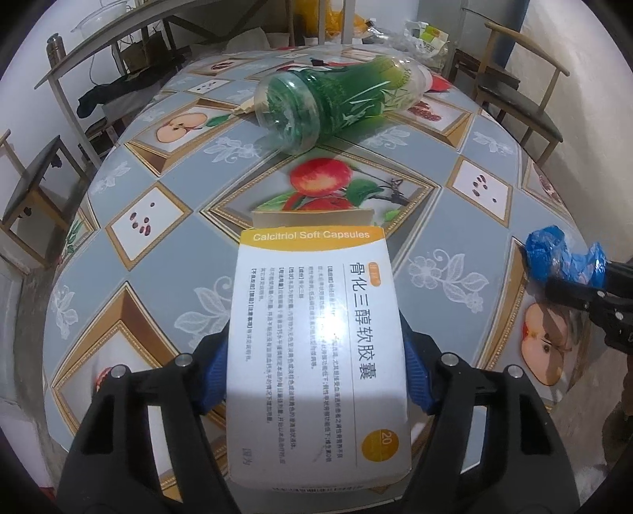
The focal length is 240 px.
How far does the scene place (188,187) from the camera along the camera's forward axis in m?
0.174

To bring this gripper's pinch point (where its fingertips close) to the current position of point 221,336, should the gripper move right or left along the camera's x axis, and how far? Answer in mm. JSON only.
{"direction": "left", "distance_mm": 39}

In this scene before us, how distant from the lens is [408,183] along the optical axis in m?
0.176

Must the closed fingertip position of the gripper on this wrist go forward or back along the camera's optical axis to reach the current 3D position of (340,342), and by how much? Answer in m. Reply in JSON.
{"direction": "back", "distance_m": 0.042}

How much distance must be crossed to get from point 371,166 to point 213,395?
0.185m

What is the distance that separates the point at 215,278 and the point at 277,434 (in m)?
0.096

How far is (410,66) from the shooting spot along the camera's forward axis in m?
0.187

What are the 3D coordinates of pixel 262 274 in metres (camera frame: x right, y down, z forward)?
(-0.024, 0.010, 0.103)

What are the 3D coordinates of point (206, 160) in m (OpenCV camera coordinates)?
(-0.100, -0.082, 0.192)

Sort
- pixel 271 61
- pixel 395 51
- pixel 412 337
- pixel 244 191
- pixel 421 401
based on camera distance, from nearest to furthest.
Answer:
pixel 421 401, pixel 412 337, pixel 244 191, pixel 271 61, pixel 395 51

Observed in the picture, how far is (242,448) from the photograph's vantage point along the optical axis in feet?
0.212

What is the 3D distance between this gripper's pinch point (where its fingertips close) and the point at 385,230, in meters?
0.070

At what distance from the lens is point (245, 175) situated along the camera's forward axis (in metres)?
0.180

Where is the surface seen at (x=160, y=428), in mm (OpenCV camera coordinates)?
(-89, 100, 88)

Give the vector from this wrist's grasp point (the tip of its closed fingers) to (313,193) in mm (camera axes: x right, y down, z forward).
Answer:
(-3, -76, 39)

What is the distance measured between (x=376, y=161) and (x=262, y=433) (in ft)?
0.648

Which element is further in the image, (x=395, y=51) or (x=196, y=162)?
(x=395, y=51)

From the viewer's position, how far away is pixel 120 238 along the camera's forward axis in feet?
0.487

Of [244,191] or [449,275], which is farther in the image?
[244,191]

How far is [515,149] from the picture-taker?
0.710 feet

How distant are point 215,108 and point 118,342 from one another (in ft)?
0.915

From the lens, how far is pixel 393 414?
72 mm

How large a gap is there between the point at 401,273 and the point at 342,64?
0.390 meters

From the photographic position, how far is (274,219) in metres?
0.125

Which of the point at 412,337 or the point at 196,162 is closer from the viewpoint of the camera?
the point at 412,337

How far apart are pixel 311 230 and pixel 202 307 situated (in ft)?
0.253

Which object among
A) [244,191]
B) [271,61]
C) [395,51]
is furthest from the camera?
[395,51]
